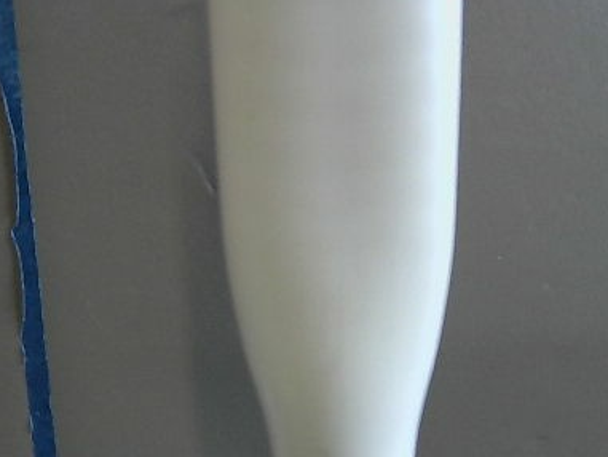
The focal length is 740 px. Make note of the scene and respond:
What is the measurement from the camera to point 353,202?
0.107 metres

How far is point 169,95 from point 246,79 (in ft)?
0.640

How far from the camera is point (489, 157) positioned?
12.33 inches

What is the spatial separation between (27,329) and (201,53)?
14.1 centimetres

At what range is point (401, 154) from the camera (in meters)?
0.108

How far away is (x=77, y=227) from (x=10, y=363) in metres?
0.069

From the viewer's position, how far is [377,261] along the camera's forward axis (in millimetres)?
109

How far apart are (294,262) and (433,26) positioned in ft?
0.133

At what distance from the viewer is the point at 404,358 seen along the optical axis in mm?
114

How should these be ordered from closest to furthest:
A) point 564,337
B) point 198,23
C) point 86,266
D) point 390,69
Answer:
point 390,69
point 198,23
point 86,266
point 564,337

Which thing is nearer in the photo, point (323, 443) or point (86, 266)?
point (323, 443)

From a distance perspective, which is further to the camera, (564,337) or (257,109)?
(564,337)

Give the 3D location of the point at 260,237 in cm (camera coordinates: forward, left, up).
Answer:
(11.1, 0.7, -0.1)

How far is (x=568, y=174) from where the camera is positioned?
0.318m

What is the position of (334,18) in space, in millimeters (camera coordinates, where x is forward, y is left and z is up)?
(103, -4, 30)

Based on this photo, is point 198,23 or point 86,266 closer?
point 198,23

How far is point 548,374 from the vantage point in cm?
34.1

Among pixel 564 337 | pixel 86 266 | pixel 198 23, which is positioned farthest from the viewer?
pixel 564 337

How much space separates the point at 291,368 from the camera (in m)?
0.113

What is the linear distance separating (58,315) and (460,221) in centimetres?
17.8

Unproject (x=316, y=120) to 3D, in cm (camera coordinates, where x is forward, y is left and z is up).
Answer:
(10.5, -0.2, 1.5)

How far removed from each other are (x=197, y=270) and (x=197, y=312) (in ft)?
0.062

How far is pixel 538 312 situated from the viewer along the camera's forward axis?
0.333m
